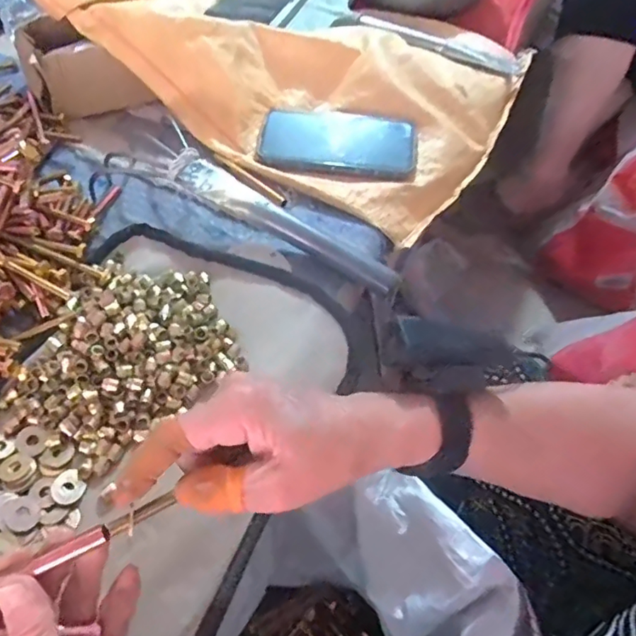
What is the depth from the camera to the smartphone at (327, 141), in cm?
53.9
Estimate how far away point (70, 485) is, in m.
0.340
